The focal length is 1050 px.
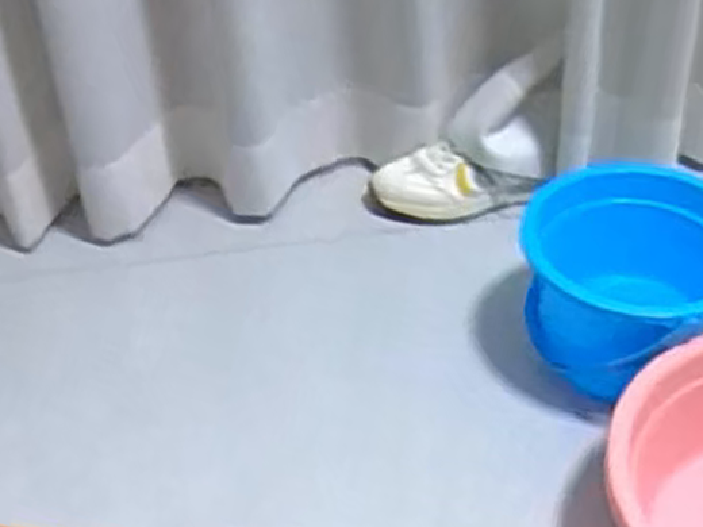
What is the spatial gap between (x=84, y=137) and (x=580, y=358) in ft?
1.902

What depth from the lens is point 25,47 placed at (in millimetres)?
1083

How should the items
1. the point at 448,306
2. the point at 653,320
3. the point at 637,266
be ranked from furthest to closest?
the point at 448,306 > the point at 637,266 > the point at 653,320

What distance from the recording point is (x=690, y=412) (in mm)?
891

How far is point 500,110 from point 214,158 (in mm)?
322

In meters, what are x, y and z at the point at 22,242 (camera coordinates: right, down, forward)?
(-0.366, -0.023, 1.174)

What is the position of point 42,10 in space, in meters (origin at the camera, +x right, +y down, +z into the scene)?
(-0.318, -0.261, 1.084)

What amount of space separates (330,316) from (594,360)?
315 millimetres

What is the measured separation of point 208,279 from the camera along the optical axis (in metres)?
1.179

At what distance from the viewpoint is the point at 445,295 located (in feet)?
3.645

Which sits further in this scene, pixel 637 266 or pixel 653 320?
pixel 637 266

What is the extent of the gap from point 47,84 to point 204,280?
10.58 inches

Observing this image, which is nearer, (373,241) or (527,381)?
(527,381)

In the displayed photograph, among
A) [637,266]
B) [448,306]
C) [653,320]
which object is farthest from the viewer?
[448,306]

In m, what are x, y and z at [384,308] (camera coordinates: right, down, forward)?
(0.036, 0.048, 1.124)

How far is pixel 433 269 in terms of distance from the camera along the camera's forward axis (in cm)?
113.4

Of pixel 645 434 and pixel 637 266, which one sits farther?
pixel 637 266

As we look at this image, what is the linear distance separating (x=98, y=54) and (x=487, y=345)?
0.506 meters

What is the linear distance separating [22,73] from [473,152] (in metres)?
0.485

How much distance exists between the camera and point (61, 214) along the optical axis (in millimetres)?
1174

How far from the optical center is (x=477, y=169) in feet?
3.815

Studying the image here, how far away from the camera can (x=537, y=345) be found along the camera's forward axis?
3.239 ft

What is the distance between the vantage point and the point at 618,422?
89.0 cm
